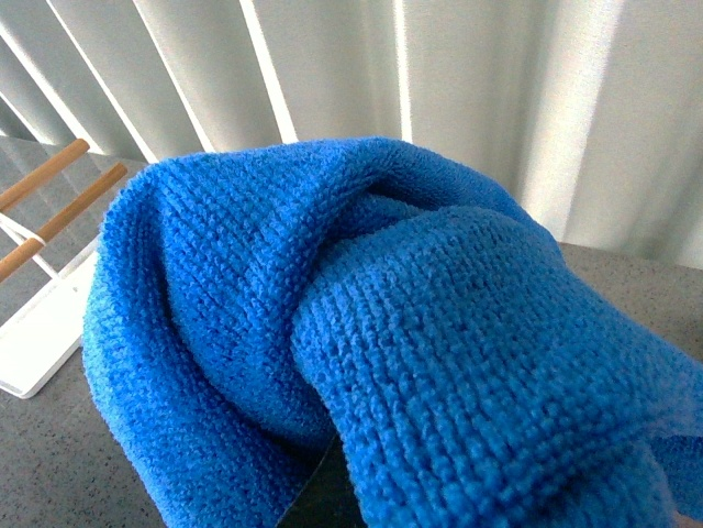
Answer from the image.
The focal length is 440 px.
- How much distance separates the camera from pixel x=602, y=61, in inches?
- Roughly 13.1 inches
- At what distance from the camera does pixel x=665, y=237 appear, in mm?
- Roughly 463 millimetres
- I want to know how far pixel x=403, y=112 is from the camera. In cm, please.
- Roughly 45.8 centimetres
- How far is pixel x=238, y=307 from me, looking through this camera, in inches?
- Roughly 2.6 inches
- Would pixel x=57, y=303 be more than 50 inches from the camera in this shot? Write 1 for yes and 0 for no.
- 0
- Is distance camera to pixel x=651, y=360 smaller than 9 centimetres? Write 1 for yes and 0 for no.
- 1
